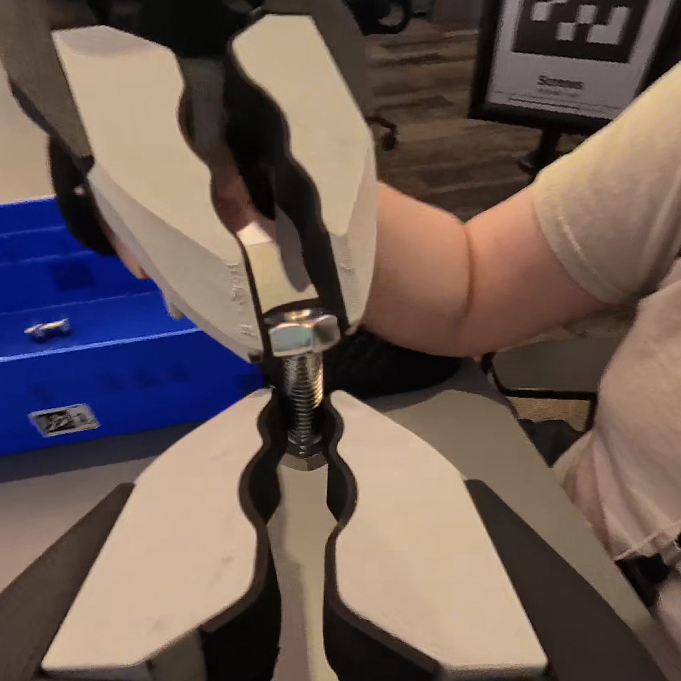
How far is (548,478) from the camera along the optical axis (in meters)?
0.373

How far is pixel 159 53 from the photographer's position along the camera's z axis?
5.39 inches

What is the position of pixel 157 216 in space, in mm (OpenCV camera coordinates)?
(-40, -26, 113)

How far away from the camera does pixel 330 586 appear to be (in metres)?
0.069

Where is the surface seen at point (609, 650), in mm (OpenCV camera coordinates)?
(35, 41, 62)

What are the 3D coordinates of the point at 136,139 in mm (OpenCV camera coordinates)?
(-47, -44, 122)

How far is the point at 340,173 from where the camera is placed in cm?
13.1

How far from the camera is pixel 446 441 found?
39.5 cm

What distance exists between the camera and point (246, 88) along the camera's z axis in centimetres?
14.0

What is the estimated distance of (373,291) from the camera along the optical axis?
14.79 inches

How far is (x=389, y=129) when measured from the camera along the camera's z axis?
8.759 ft

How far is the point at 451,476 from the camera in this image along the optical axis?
9.4 cm
